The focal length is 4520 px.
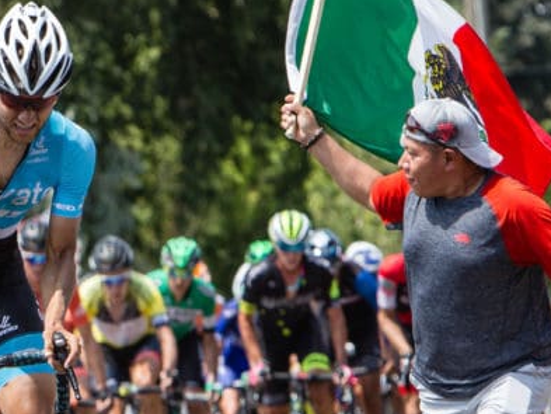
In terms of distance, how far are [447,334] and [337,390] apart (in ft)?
56.3

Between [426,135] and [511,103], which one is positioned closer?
[426,135]

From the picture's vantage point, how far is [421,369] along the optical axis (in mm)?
16785

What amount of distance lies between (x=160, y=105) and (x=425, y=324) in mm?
55622

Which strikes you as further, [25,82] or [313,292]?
[313,292]

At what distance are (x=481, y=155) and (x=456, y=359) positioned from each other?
747mm

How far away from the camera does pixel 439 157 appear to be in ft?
53.3

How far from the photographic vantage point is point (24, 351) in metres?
14.8

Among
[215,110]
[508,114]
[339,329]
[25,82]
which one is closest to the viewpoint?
[25,82]

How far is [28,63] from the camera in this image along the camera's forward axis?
578 inches

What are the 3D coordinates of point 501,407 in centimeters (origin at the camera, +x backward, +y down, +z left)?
(-1604, 71, -80)

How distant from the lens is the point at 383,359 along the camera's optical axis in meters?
34.3

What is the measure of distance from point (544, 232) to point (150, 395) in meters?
16.7

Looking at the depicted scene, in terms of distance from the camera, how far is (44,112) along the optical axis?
15.2 meters

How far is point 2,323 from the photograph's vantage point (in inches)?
620

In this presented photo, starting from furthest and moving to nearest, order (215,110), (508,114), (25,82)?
(215,110) > (508,114) > (25,82)

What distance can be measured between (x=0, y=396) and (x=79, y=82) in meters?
53.8

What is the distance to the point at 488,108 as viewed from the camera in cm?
2002

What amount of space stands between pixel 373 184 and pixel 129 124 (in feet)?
178

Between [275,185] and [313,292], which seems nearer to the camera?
[313,292]

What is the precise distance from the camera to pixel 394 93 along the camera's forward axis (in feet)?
66.1

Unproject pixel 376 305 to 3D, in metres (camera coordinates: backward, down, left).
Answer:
(-34.63, 0.75, -0.77)

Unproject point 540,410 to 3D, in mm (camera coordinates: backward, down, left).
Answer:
(-16140, 725, -945)
